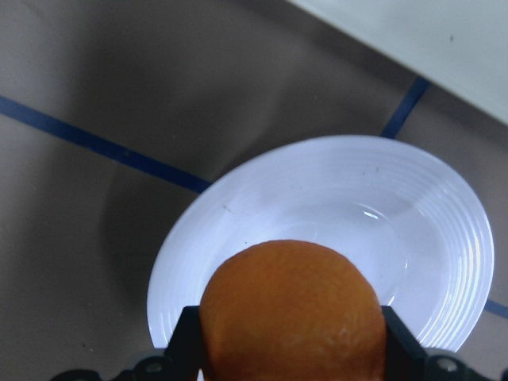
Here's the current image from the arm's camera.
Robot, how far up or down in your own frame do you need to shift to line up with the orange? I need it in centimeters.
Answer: up: 1.7cm
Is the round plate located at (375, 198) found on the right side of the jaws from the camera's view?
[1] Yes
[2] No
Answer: [1]
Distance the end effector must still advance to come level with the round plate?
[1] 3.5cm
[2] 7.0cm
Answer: [2]
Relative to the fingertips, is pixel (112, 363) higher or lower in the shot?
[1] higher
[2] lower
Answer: [2]
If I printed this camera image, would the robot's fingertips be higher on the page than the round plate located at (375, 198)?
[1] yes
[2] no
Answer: [2]
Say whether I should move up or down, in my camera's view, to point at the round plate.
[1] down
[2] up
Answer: [2]
